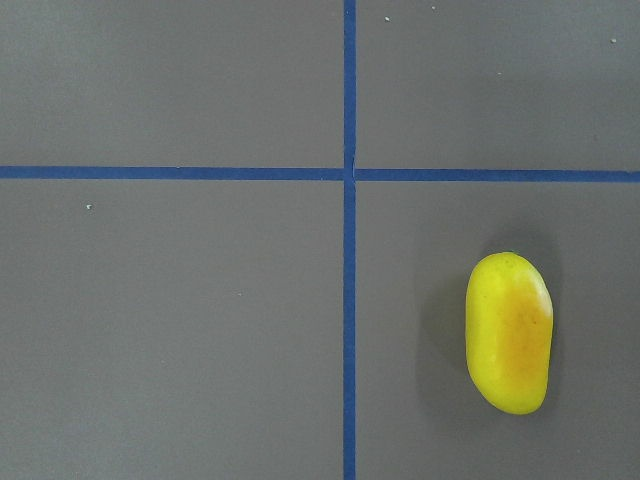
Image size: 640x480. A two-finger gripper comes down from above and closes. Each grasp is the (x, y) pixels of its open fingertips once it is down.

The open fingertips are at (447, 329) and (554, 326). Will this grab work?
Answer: Yes

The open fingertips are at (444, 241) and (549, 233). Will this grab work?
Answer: No

